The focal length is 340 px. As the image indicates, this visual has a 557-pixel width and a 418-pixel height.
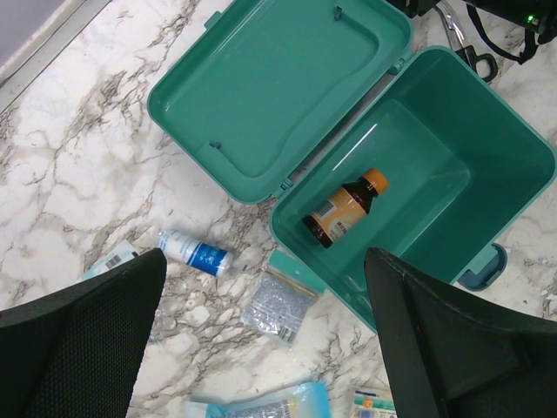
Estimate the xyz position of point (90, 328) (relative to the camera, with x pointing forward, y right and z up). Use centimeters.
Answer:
(8.9, -5.0, -3.0)

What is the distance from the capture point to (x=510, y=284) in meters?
0.41

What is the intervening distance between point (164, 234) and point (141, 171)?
0.09 metres

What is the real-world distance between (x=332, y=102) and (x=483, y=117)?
142mm

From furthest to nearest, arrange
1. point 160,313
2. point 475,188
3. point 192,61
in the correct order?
point 160,313 → point 475,188 → point 192,61

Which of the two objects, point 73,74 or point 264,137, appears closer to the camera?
point 264,137

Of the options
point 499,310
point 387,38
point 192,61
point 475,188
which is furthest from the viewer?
point 475,188

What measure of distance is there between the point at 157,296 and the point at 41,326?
0.07 metres

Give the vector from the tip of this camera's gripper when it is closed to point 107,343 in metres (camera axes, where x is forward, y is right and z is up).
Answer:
(-0.051, -0.043, -0.019)

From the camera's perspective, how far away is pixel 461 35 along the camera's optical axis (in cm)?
40.1

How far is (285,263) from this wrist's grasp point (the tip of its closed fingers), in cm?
26.6

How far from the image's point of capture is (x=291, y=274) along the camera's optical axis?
0.41 meters

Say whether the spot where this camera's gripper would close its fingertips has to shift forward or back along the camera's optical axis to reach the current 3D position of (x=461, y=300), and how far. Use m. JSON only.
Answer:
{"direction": "back", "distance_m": 0.063}

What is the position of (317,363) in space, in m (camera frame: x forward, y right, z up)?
(0.416, 0.044, -0.184)

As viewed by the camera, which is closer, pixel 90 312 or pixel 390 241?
pixel 90 312

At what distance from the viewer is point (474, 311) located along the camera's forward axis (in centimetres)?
7.8

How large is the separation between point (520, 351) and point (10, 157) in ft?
1.72

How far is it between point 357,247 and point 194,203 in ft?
0.66

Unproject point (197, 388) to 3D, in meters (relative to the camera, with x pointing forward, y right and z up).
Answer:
(0.419, -0.105, -0.217)

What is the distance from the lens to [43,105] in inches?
16.17

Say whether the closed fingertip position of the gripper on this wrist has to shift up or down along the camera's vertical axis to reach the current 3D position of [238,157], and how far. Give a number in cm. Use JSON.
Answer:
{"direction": "up", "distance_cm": 7.2}

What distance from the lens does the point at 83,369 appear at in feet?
0.28

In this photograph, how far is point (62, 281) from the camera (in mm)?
416

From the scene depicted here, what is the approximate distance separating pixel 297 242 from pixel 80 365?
0.32 m

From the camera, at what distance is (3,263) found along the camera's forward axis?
1.367 ft

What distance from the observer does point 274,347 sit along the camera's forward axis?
41.7 centimetres
